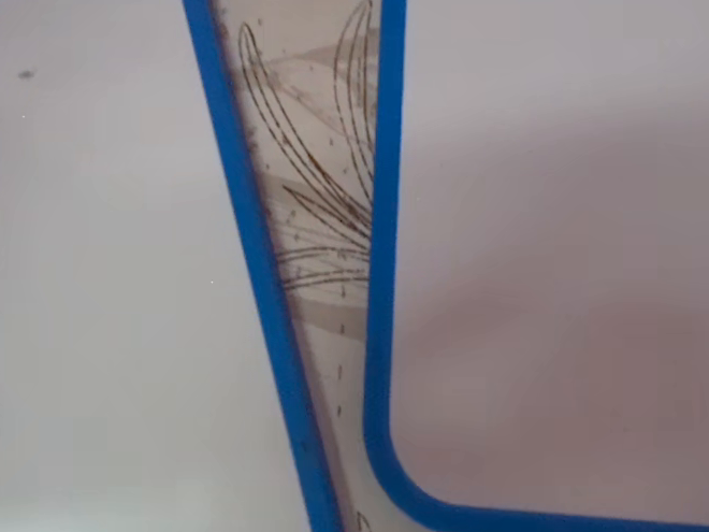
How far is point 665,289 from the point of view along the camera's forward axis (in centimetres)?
13.9

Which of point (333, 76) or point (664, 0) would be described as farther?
point (333, 76)

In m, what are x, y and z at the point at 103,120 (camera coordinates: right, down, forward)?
(-0.062, -0.033, 0.190)

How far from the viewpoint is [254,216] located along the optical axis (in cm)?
17.1

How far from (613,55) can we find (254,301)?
92mm

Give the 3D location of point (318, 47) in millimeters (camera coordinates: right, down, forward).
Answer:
(-8, -47, 175)

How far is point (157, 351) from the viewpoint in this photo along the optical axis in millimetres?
173

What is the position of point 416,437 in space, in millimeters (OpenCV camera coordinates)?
(13, 34, 149)

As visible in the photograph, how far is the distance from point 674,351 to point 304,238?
82 millimetres

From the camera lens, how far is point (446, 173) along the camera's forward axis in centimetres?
15.8

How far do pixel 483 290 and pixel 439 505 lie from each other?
0.043 m

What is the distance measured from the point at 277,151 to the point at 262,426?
59mm

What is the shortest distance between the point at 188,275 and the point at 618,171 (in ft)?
0.325

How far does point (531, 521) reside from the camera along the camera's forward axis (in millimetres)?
139

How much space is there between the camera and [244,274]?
0.557 feet

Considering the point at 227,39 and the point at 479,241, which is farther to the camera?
the point at 227,39

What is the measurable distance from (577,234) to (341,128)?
5.8 cm

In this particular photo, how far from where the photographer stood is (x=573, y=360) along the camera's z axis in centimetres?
14.2

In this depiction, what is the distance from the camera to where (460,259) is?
154 millimetres

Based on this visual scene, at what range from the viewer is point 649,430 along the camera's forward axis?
0.135 metres
